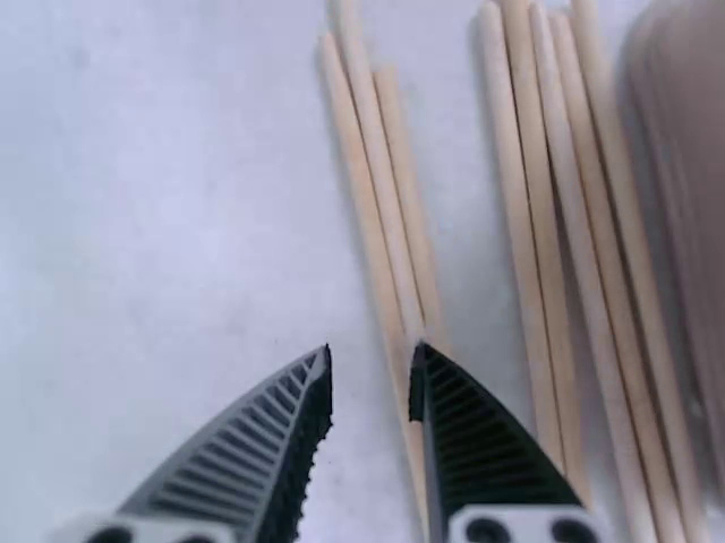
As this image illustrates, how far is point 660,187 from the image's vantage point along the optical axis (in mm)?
127

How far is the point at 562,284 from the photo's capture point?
5.25 inches

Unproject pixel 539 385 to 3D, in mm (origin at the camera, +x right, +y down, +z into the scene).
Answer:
(47, 30, 136)

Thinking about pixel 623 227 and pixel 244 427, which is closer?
pixel 244 427

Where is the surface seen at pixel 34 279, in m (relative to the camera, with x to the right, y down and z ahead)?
(-0.097, 0.002, 0.151)

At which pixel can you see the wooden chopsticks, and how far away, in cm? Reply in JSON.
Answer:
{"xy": [386, 204], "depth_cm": 13.8}

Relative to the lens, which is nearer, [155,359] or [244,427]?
[244,427]

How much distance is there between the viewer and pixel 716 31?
0.096 meters

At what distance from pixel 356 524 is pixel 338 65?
0.127 meters

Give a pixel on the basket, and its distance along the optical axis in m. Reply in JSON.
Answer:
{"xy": [685, 171], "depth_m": 0.116}

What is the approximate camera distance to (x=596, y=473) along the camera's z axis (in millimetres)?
136

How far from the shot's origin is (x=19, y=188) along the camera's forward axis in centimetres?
14.9

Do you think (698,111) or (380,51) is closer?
(698,111)

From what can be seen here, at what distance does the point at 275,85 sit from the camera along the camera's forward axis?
139 millimetres

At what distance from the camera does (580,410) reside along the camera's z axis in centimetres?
13.5

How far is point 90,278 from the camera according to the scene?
5.85 inches

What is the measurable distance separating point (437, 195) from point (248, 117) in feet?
0.184

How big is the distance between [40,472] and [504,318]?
0.475 ft

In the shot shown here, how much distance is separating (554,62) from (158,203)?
0.112m
